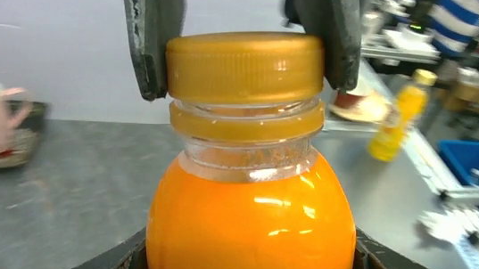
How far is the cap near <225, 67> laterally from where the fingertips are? 0.5 cm left
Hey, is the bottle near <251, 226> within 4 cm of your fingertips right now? no
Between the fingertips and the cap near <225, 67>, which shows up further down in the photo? the fingertips
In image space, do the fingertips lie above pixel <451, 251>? yes
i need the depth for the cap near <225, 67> 7.6 cm
